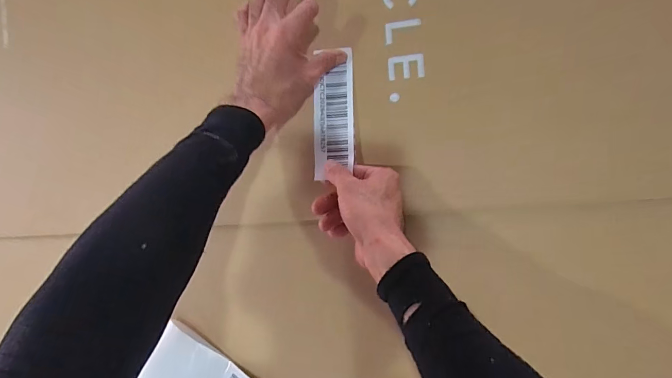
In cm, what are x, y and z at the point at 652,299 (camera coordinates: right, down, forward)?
(33.4, 11.7, 39.0)

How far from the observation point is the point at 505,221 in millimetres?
408

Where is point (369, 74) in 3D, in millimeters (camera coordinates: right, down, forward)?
(38, -130, 421)

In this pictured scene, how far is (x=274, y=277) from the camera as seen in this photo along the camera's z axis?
1.465 ft

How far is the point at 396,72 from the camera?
1.359 feet

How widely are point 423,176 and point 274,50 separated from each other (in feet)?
0.672

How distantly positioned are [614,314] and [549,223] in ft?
0.369

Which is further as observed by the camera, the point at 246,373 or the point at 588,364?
the point at 246,373

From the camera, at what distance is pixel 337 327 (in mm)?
436

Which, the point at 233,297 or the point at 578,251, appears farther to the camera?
the point at 233,297

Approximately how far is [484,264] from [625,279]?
0.151 meters

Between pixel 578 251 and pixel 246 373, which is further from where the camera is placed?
pixel 246 373

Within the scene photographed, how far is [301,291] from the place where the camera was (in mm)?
445

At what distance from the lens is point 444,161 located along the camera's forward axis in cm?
41.9

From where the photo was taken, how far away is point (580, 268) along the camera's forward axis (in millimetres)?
400

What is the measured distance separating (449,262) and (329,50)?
0.266m

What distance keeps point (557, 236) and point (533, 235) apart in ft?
0.092

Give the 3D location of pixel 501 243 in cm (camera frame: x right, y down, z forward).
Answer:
(17.9, 5.9, 40.0)

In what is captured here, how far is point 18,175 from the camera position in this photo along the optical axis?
0.745m

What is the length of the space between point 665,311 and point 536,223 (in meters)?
0.155

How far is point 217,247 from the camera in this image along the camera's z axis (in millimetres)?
452
